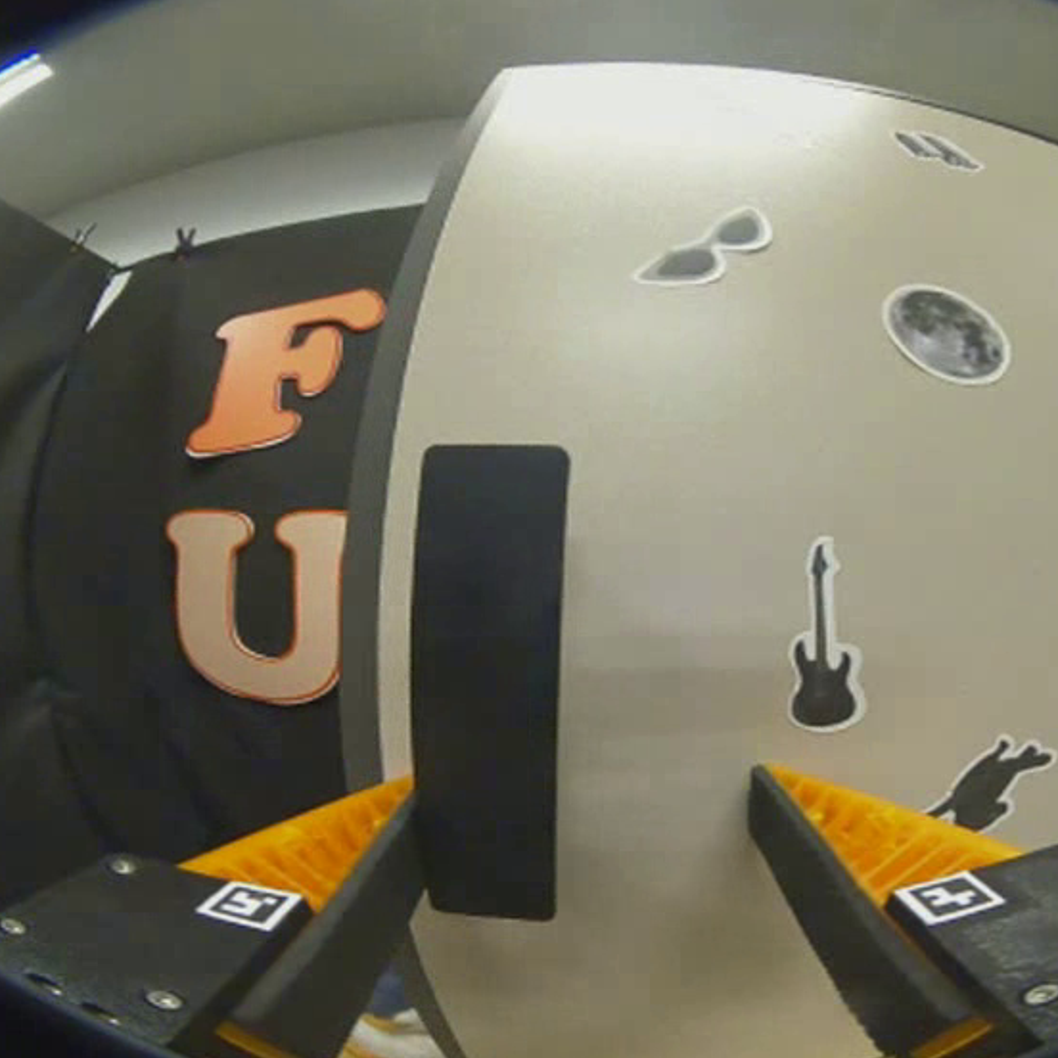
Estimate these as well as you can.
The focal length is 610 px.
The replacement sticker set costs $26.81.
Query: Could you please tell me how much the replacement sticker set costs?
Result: The replacement sticker set costs $26.81.
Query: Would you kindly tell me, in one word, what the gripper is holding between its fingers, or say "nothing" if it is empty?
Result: Nothing
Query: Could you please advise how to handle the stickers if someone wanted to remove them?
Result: Peel each one slowly from an edge so that it doesn't tear.
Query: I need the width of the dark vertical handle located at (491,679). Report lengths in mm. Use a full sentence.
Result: Width-wise, the dark vertical handle located at (491,679) comes in at 30 mm.
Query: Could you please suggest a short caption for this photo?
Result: Robot gripper facing a sticker-decorated panel
